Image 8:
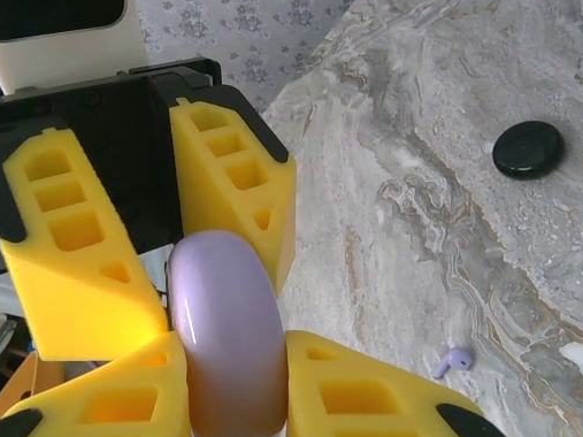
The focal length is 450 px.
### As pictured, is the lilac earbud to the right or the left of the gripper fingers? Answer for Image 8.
right

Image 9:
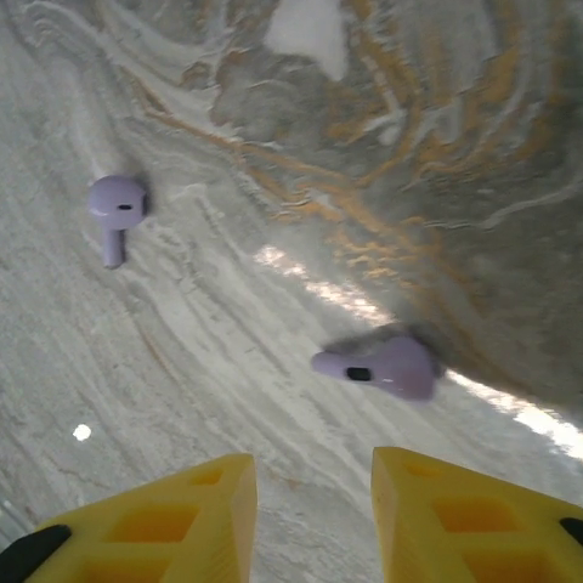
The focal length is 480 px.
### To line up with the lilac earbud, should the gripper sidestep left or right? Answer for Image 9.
left

